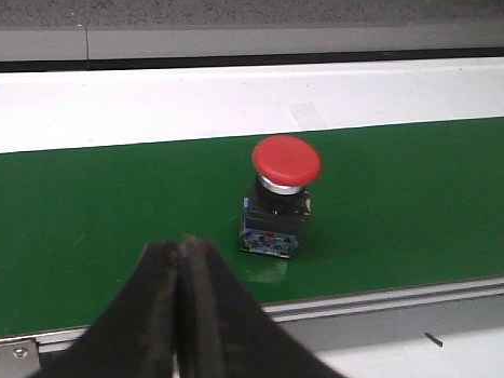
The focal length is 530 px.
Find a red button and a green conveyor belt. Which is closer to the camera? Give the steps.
Red button: at (286, 160), depth ≈ 30.3 cm
Green conveyor belt: at (19, 243), depth ≈ 33.6 cm
Compare the depths: 30.3 < 33.6
Closer: red button
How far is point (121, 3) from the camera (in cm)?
53.7
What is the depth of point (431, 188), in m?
0.393
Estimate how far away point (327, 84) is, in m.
0.600
